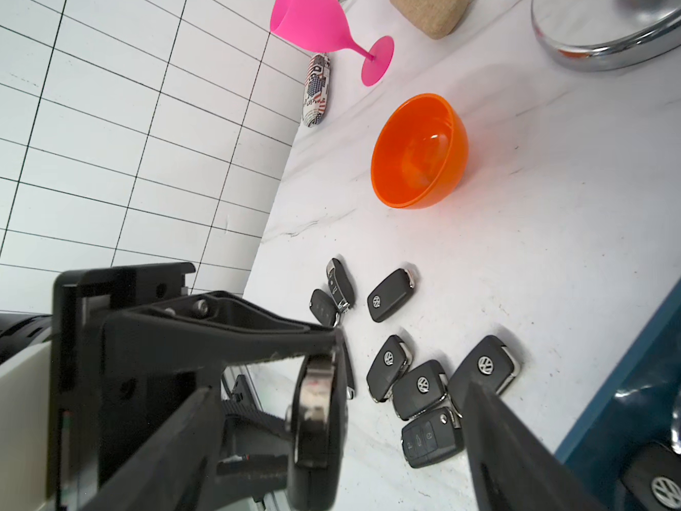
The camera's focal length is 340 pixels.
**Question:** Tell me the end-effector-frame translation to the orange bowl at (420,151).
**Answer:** Right 88 millimeters, then down 28 millimeters, then forward 308 millimeters.

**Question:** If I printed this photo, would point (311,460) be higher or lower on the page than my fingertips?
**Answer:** Lower.

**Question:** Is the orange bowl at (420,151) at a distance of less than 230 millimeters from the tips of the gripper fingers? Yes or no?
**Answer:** No.

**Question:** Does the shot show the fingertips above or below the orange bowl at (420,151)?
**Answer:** Below.

